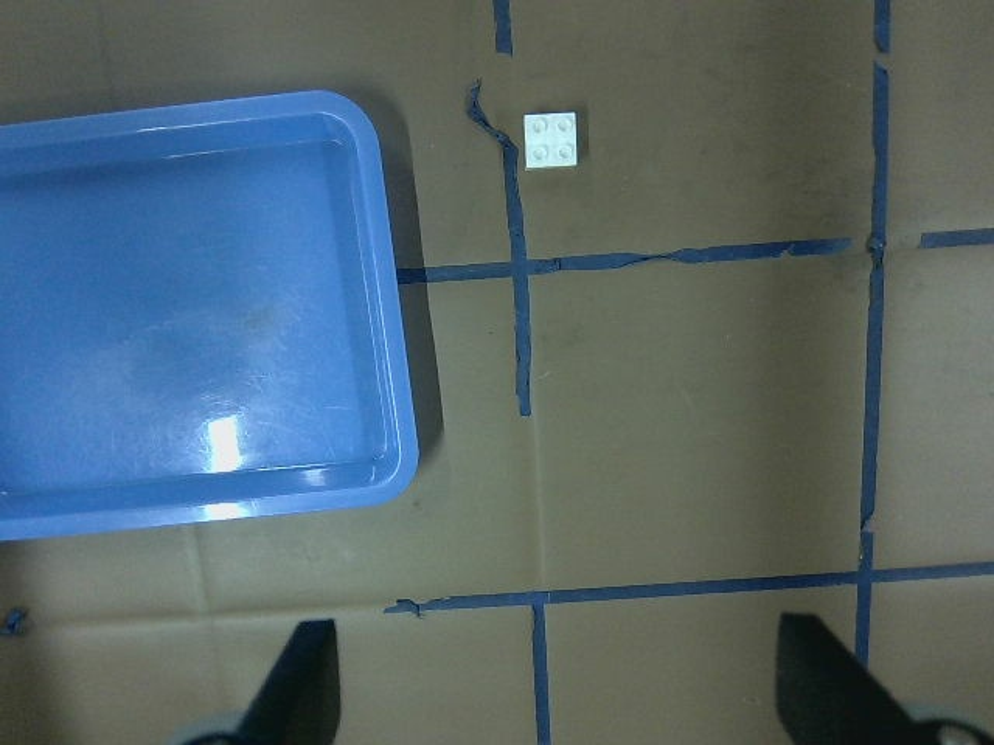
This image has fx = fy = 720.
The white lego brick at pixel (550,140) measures 3.2 centimeters across.
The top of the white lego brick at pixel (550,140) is 2.3 centimeters above the table.
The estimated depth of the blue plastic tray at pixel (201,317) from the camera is 48.8 centimeters.
